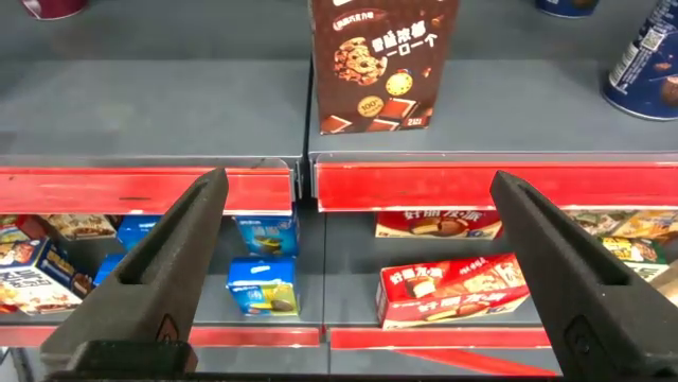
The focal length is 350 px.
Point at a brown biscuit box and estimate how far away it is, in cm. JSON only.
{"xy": [379, 37], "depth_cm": 23.0}
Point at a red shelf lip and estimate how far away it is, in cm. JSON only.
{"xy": [17, 335], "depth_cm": 60.0}
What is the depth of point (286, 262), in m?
0.544
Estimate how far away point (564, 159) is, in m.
0.287
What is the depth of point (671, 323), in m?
0.068
